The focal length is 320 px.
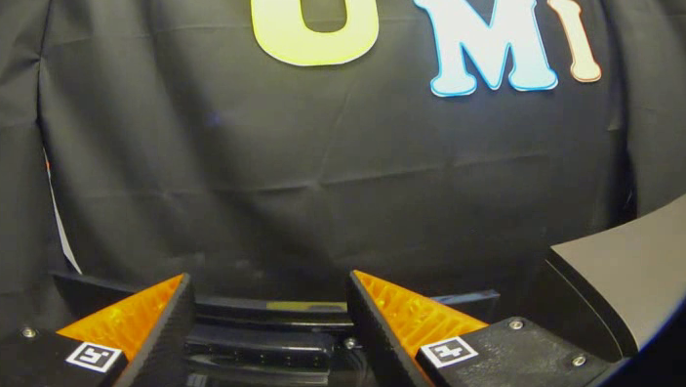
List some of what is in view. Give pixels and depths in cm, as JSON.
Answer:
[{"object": "black cloth wall", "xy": [266, 172], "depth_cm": 63.3}]

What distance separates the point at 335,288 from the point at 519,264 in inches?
21.20

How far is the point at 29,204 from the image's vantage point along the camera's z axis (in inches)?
16.03

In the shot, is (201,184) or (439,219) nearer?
(201,184)

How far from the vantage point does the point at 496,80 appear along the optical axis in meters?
0.671

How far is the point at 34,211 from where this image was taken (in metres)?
0.419

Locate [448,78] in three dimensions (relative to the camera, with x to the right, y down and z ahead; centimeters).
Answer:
(25.6, -28.8, 67.1)

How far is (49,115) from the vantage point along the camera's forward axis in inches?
16.75

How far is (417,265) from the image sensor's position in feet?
2.510

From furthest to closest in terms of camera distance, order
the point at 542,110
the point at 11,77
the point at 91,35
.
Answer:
the point at 542,110 > the point at 91,35 > the point at 11,77

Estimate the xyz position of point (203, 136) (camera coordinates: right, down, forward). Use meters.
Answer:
(-0.276, -0.127, 0.582)

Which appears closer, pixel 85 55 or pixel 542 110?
pixel 85 55

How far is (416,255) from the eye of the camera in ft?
2.486

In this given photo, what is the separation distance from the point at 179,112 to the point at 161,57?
142mm

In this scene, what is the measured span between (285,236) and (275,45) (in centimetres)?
46.6

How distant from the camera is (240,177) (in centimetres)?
62.1

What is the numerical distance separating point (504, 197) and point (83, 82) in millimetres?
1016

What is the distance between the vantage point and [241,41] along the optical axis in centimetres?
56.2
